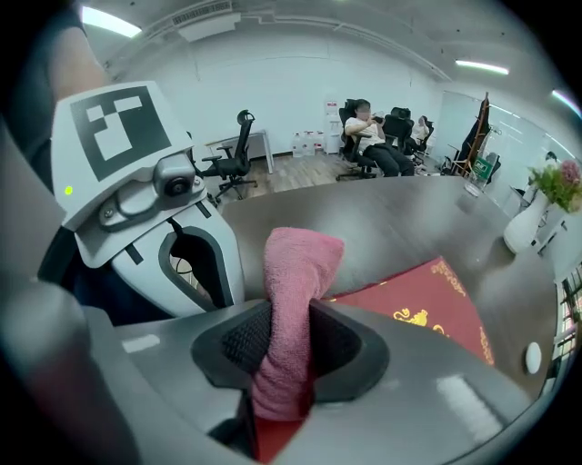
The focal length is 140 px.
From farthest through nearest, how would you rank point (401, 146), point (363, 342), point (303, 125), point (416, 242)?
point (303, 125) → point (401, 146) → point (416, 242) → point (363, 342)

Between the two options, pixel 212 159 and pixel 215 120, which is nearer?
pixel 212 159

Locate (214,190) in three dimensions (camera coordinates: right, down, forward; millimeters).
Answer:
(-1228, -692, 2001)

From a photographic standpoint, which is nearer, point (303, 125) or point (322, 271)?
point (322, 271)

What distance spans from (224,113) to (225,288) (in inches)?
124.89

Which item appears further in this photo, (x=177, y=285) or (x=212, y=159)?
(x=212, y=159)

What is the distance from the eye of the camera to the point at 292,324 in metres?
0.083

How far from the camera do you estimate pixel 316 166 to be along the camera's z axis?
2.304 m

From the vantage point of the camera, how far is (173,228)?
0.269 ft

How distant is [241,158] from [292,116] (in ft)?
5.674

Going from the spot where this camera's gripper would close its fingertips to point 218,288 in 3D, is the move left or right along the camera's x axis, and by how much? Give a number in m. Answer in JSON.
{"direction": "left", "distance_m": 0.050}

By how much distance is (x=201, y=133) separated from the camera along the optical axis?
80.82 inches

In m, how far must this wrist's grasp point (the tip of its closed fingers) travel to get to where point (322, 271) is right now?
0.040

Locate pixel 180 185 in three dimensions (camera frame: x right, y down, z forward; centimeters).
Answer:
(-7.1, -3.1, 7.2)

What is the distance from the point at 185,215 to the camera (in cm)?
9.1

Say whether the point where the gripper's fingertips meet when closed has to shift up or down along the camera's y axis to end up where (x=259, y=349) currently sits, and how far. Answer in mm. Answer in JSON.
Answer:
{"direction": "down", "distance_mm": 26}

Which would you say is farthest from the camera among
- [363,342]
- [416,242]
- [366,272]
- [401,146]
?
[401,146]

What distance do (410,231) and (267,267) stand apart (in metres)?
0.280

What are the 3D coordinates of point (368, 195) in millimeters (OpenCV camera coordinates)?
(196, -93, 309)

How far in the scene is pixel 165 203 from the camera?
0.074m

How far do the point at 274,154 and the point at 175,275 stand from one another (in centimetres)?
320.1

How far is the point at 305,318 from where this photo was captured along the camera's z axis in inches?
3.46

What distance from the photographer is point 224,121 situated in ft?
6.668

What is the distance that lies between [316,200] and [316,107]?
313.0 cm

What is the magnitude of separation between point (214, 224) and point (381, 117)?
225.8 cm

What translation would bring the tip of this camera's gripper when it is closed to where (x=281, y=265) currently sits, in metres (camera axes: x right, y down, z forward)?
(0.000, -0.027, 0.002)

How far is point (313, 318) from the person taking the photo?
3.43 inches
